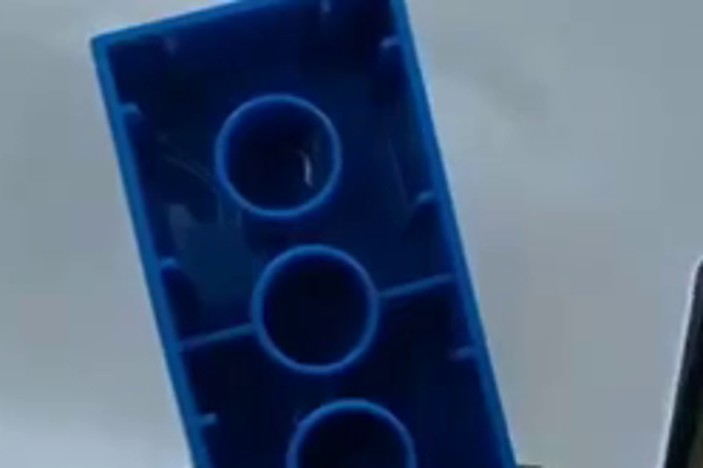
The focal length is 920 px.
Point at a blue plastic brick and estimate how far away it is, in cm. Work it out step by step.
Pixel: (262, 92)
Edge pixels: (164, 351), (467, 277)
Size in the image = sqrt((467 - 164)**2 + (351 - 277)**2) = 312 px
Actual size ~ 2.9 cm
Distance from the camera = focal length * actual size / size in the image = 920 * 2.9 / 312 = 8.6 cm
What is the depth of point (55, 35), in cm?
17.7
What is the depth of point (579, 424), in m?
0.213
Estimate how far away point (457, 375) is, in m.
0.087
